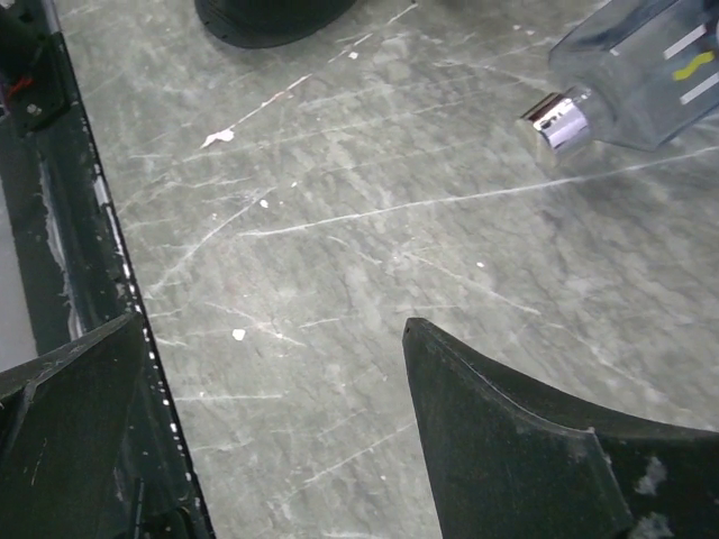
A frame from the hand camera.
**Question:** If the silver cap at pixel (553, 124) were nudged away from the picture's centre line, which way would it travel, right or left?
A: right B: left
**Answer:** A: right

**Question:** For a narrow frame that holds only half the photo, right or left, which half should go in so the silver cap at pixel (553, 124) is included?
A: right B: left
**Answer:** A: right

